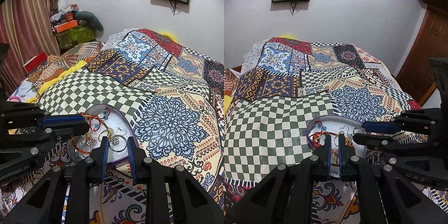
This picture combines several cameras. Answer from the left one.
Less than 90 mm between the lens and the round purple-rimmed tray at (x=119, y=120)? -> no
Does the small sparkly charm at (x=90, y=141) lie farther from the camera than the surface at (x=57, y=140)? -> yes
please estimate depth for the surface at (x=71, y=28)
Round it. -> I'd say 97 cm.
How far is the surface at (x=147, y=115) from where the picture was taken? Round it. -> 17 cm, roughly.
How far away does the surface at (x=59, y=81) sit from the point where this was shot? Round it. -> It's roughly 28 cm from the lens.
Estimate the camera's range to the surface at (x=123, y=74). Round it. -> Around 29 cm.
